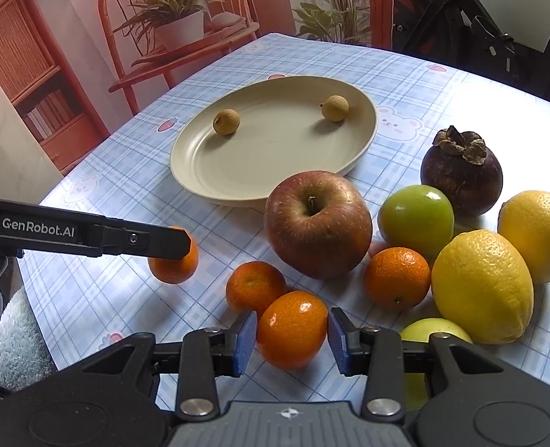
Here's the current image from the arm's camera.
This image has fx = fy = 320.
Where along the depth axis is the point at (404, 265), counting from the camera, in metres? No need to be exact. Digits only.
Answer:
0.16
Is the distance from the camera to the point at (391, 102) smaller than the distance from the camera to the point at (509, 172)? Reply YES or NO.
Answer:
NO
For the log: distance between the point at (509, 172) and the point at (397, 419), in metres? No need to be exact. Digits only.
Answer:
0.26
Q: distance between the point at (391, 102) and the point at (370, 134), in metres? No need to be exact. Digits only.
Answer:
0.11
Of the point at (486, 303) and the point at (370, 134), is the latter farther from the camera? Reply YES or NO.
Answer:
YES
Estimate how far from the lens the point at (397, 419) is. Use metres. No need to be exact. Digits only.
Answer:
0.05
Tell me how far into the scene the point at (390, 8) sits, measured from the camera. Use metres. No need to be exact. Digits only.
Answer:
0.88
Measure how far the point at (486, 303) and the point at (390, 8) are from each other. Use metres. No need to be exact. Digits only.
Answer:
1.14
